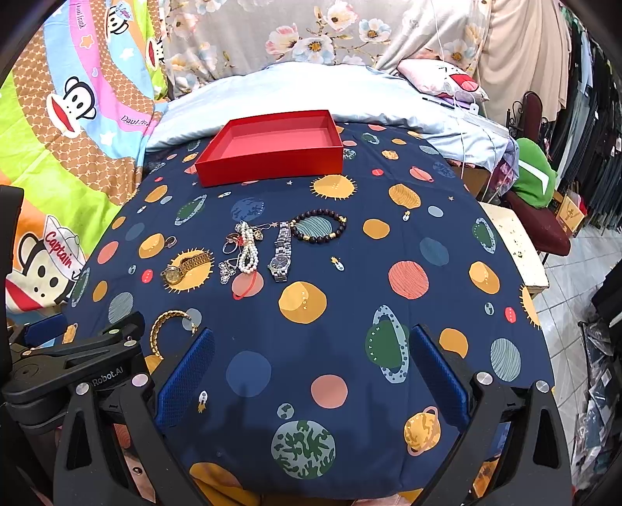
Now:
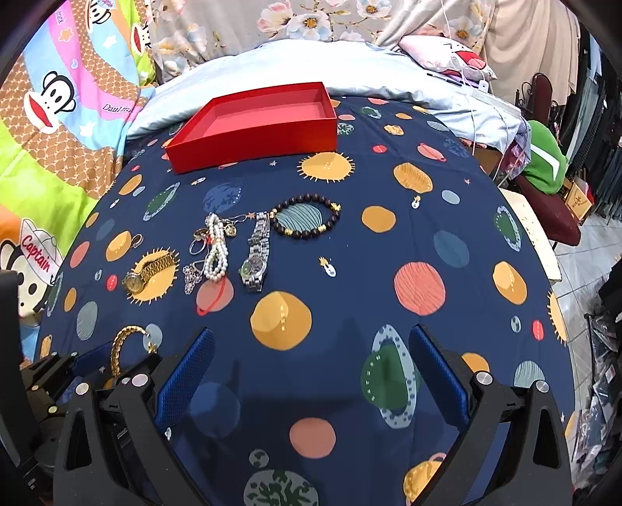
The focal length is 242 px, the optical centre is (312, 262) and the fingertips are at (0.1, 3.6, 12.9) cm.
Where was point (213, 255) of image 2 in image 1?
[245, 253]
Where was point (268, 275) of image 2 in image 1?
[291, 269]
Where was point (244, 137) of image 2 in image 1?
[264, 159]
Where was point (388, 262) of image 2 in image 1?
[383, 261]
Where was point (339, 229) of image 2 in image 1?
[346, 236]
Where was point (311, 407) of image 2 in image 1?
[328, 366]
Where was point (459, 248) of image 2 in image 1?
[440, 251]
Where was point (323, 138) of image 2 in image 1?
[330, 163]
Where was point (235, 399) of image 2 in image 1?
[267, 362]
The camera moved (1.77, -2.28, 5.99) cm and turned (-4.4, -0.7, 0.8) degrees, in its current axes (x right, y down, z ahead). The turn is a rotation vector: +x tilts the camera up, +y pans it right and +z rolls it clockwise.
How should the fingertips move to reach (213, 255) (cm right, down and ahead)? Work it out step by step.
In image 1: (245, 253)
Lens distortion: too large to triangulate
Depth ≈ 20.7 cm
Right of the camera ≈ -9.0 cm
Down from the camera ≈ -0.6 cm
Offset = (right, down, depth) − fingertips = (-9.0, -0.6, 20.7) − (0.1, 3.6, 12.9) = (-9.1, -4.2, 7.8) cm
Between the fingers? no
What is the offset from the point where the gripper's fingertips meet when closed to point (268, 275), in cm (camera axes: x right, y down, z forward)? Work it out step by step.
In image 1: (291, 269)
Lens distortion: small
With the camera's turn undone = (291, 269) rotated by (4.4, 0.7, -0.8) degrees = (294, 251)
Disparity in x = 294 − 268 = 26 px
Pixels from centre = 294 − 312 = -18 px
Depth = (focal length × move right − pixels from centre × move ahead) / disparity = (242 × 1.77 − (-18) × 5.99) / 26 = (428.34 − (-107.82)) / 26 = 536.16 / 26 = 20.6 cm
Right of the camera = (x − centre x) × depth / focal length = (268 − 312) × 20.6 / 242 = -3.7 cm
Down from the camera = (y − centre y) × depth / focal length = (275 − 262) × 20.6 / 242 = 1.1 cm
Offset = (right, down, depth) − fingertips = (-3.7, 1.1, 20.6) − (0.1, 3.6, 12.9) = (-3.8, -2.5, 7.7) cm
Between the fingers? no
